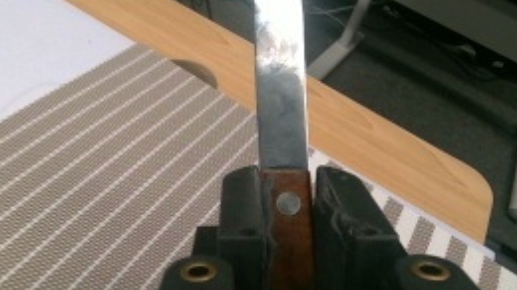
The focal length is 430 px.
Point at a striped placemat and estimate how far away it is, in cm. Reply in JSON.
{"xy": [52, 213], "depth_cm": 21.7}
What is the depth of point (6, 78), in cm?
26.4
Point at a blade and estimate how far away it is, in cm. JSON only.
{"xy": [281, 64], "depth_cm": 10.6}
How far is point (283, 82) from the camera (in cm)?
10.4
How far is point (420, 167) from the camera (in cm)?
33.6
